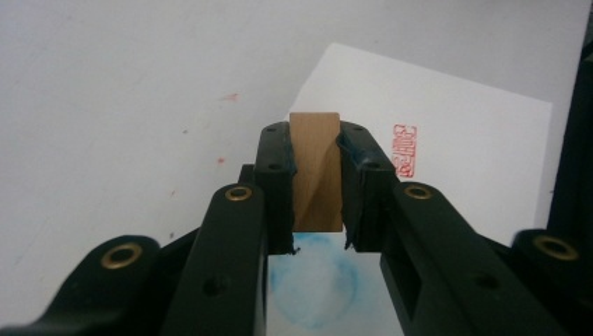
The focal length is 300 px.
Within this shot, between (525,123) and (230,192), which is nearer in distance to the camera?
(230,192)

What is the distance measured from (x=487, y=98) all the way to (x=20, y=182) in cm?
29.5

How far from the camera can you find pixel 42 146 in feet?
0.639

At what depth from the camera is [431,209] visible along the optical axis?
71 millimetres

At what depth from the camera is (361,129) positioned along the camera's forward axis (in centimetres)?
10.3

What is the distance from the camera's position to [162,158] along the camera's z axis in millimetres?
187

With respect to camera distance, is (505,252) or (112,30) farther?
(112,30)

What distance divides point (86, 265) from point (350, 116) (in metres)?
0.159

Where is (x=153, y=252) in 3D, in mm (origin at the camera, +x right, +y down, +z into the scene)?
(-29, 17, 60)

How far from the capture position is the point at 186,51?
0.211m

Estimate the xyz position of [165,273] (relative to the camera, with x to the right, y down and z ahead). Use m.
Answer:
(-0.028, 0.023, 0.065)

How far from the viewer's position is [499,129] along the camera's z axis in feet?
0.591

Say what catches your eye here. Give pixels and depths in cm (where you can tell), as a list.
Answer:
- small wooden stamp block (318, 168): 10.0 cm
- faint blue ring stain (315, 280)

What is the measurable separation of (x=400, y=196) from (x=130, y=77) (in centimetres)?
20.3

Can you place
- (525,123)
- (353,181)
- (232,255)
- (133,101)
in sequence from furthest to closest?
(133,101), (525,123), (353,181), (232,255)

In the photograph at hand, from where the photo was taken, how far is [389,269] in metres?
0.080

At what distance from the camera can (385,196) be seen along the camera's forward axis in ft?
0.270
